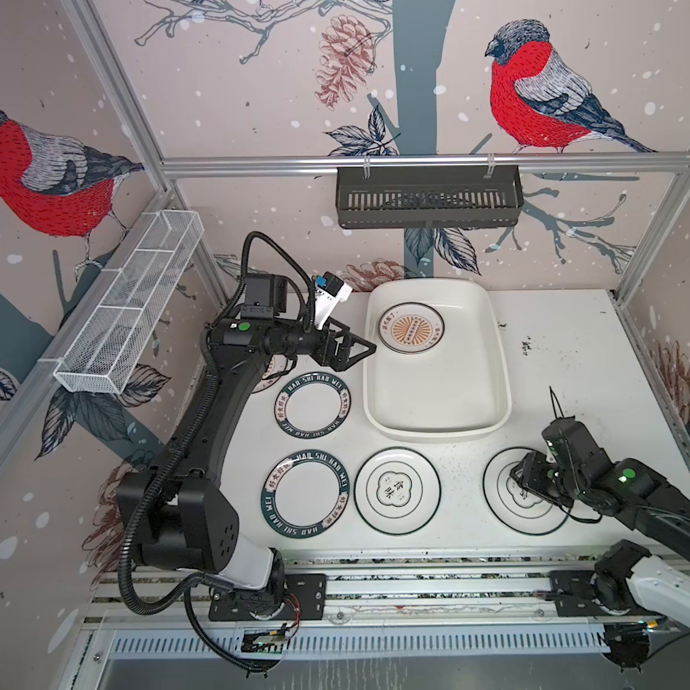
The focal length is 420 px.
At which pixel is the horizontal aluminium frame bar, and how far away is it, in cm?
(176, 166), 93.5 cm
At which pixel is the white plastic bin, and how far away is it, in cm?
(434, 356), 108.7 cm
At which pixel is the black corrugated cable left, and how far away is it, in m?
(195, 415), 0.476 m
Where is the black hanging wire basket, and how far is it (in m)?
(368, 198), 0.956 m
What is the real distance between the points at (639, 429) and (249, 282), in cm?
89.5
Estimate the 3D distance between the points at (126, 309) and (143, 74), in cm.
46.0
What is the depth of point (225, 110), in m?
0.895
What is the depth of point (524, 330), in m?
1.160
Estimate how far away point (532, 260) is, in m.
1.204
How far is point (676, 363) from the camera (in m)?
1.031
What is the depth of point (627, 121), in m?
0.903
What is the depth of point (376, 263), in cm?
120.2
